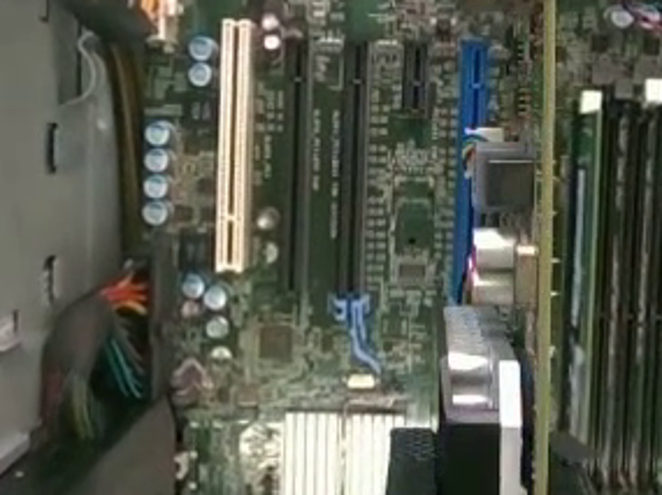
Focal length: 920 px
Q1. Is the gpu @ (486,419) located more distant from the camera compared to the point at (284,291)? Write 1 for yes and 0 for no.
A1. 0

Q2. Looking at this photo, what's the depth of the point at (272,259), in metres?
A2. 0.330 metres.

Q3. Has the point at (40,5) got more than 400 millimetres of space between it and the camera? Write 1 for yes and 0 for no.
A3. 0

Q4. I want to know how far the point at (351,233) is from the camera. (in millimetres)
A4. 323 millimetres.

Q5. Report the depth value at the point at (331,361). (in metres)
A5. Estimated at 0.334 metres.

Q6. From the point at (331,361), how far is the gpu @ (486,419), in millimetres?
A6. 215 millimetres or so.

